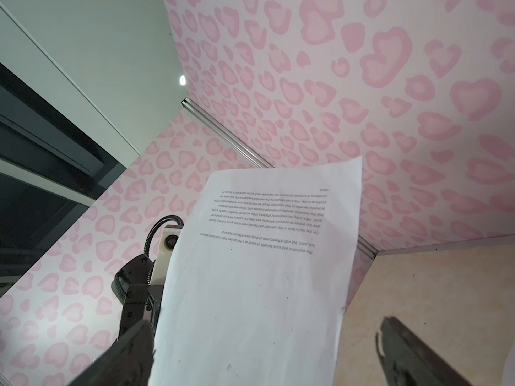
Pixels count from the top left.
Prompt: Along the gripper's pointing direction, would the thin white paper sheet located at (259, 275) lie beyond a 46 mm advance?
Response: yes

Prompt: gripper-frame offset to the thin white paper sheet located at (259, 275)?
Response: left: 3 mm, then down: 45 mm, then forward: 76 mm

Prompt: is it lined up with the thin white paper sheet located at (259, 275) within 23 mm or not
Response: no

